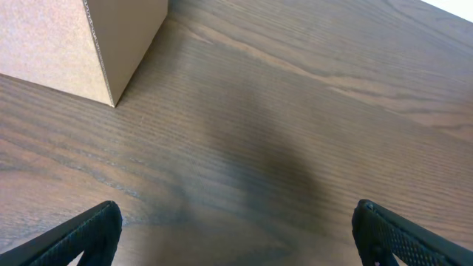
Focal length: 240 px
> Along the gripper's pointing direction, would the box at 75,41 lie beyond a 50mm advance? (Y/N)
Y
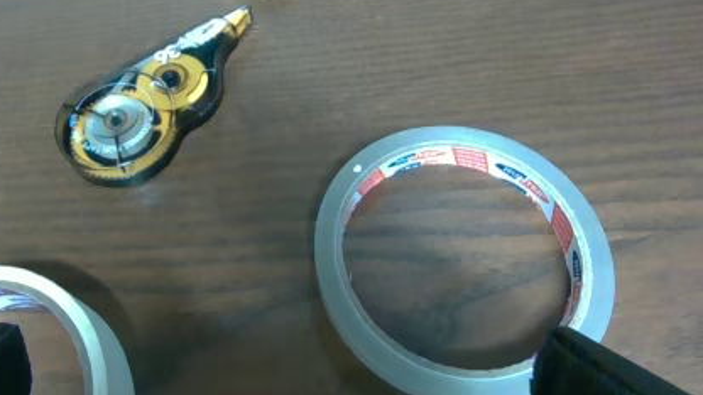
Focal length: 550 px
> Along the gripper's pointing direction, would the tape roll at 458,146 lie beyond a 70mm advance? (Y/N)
Y
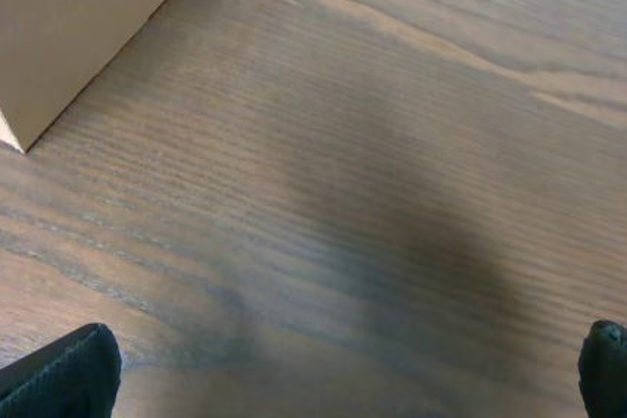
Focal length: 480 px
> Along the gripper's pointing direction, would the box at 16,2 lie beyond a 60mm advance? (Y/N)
Y
